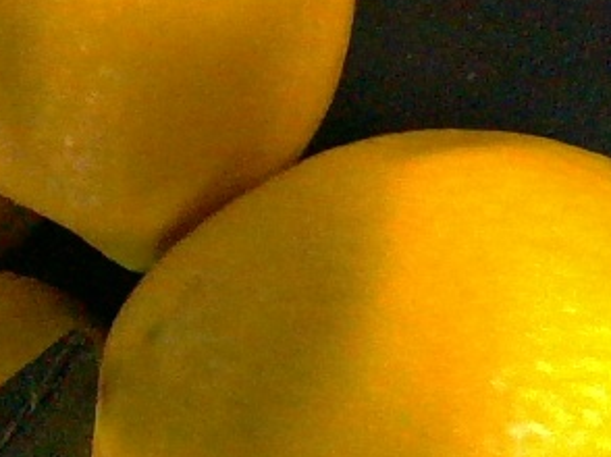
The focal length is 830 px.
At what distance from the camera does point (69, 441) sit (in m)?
0.094

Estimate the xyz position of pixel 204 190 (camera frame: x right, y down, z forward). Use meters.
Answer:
(-0.012, -0.005, 0.101)

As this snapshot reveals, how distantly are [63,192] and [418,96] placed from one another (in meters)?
0.060

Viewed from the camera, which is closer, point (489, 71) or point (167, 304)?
point (167, 304)

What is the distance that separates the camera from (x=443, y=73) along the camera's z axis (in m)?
0.132

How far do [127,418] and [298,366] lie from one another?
24 millimetres

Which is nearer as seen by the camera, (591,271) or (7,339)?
(591,271)

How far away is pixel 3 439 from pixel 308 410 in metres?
0.029

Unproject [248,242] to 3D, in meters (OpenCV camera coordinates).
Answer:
(-0.006, 0.001, 0.091)

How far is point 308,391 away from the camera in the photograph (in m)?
0.081

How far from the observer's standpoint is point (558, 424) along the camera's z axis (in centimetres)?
7.4

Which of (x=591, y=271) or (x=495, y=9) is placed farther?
(x=495, y=9)

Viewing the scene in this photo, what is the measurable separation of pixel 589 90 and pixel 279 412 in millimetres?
73

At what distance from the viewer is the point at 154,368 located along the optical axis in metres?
0.093

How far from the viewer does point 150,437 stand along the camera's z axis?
92 mm

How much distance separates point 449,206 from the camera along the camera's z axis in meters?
0.081

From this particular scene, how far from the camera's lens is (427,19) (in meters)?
0.133

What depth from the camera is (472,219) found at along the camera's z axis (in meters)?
0.080

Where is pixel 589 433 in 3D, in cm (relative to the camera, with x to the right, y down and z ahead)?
(2.6, 1.8, 7.4)

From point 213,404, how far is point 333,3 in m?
0.051
